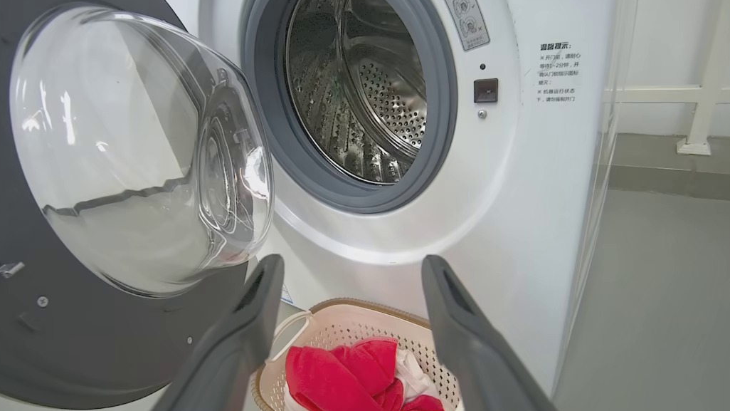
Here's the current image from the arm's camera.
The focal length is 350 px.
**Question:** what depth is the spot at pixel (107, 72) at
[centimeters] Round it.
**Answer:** 27 cm

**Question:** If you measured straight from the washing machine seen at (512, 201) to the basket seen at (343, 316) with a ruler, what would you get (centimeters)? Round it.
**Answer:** 35 cm

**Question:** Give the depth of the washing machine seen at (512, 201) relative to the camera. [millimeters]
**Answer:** 357 mm

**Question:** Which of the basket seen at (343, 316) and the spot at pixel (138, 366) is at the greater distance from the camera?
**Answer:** the basket seen at (343, 316)

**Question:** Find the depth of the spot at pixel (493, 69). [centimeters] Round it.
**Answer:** 32 cm

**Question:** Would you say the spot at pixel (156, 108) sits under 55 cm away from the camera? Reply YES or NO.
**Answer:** YES

